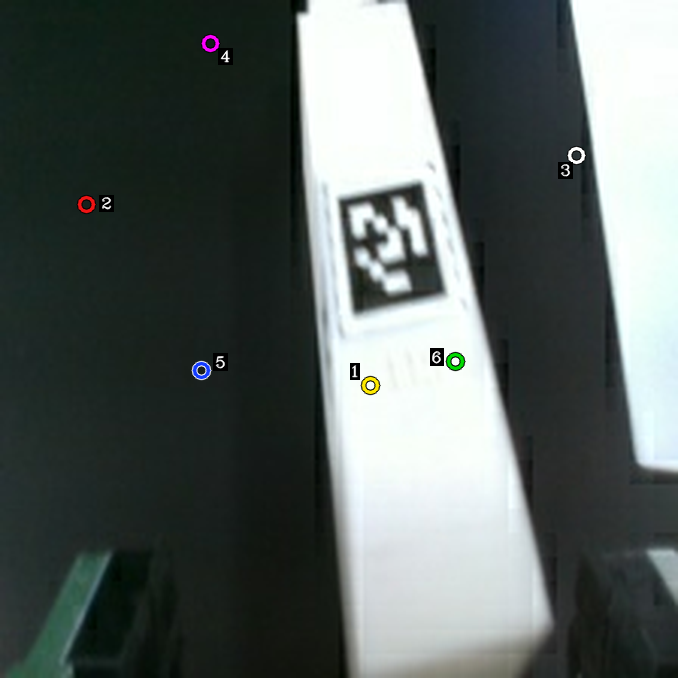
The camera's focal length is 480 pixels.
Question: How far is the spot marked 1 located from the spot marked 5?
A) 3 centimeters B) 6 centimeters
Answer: B

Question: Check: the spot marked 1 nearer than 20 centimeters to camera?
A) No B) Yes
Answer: B

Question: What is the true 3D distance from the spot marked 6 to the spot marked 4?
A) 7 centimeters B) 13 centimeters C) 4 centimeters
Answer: B

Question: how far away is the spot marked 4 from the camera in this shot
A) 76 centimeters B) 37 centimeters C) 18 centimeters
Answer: C

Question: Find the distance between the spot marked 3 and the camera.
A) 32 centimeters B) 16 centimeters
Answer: B

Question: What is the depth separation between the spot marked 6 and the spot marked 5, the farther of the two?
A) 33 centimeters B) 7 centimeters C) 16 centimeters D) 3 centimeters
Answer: D

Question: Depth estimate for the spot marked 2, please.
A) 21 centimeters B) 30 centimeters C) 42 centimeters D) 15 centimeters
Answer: D

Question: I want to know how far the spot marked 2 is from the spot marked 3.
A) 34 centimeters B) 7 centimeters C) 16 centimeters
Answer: C

